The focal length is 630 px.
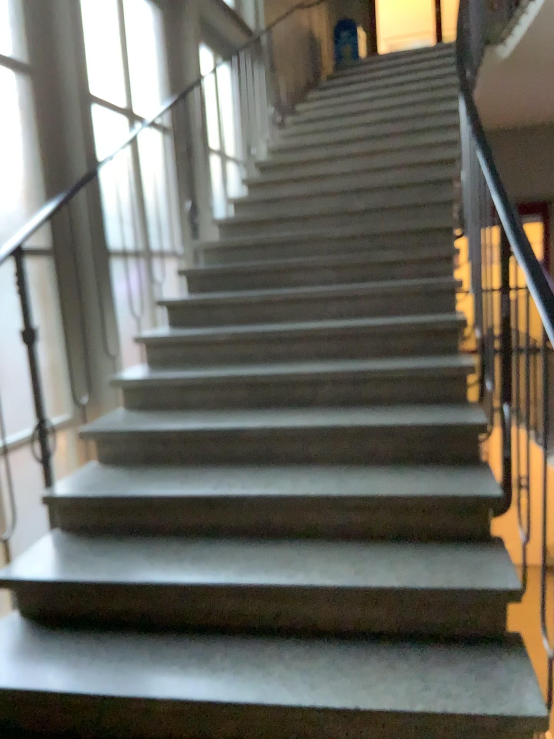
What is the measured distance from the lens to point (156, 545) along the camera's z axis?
2145 millimetres

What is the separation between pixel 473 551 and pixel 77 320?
7.23 feet

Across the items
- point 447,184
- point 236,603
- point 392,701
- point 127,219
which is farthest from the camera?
point 447,184

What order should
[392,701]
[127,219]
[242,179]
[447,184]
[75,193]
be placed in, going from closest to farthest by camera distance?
[392,701], [75,193], [127,219], [447,184], [242,179]

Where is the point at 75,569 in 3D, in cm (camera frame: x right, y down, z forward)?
(-65, 67, 203)

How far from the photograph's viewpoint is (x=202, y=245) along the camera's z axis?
4.15 metres

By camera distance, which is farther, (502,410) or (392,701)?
(502,410)

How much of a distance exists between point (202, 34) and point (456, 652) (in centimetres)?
454

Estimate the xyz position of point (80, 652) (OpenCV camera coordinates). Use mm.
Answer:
(-563, 841, 1816)

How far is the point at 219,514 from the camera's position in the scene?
2.20 m

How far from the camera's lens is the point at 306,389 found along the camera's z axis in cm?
270

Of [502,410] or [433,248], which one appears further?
[433,248]

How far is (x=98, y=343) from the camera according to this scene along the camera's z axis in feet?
10.3

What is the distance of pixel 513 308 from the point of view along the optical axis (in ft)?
6.41

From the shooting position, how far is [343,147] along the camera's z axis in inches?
195

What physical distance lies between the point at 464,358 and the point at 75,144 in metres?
2.21

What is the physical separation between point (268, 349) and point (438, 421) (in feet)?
3.11

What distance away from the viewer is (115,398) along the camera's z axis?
3.25 metres

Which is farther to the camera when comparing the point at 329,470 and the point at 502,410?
the point at 329,470

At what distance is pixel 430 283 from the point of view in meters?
3.13

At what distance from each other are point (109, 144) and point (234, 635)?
8.63 ft

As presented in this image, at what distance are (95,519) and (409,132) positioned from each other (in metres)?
3.72

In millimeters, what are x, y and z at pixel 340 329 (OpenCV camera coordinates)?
(311, -155, 3023)
